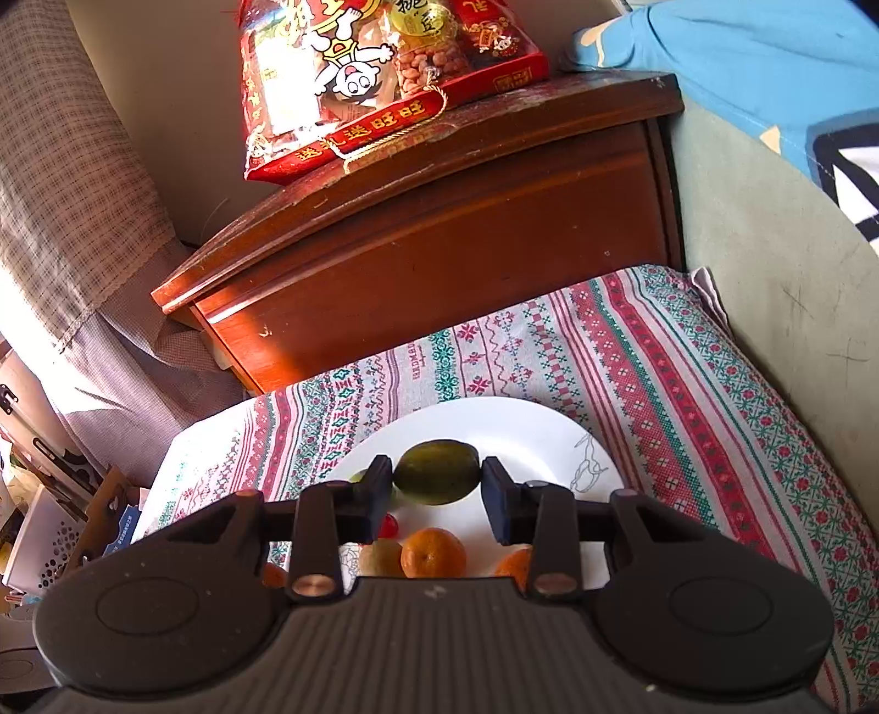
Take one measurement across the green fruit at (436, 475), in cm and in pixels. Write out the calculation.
Real size ≈ 2.2 cm
Opposite edges: (432, 440), (440, 504)
Apparent size = √((440 − 432)² + (504 − 440)²) = 64 px
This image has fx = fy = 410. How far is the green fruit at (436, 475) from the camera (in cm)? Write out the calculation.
Depth = focal length × real size ÷ apparent size = 410 × 2.2 ÷ 64 = 14.1 cm
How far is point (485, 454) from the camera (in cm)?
25.0
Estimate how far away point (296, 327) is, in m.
0.369
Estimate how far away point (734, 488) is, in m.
0.158
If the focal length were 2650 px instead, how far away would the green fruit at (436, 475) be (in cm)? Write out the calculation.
Depth = focal length × real size ÷ apparent size = 2650 × 2.2 ÷ 64 = 91.1 cm
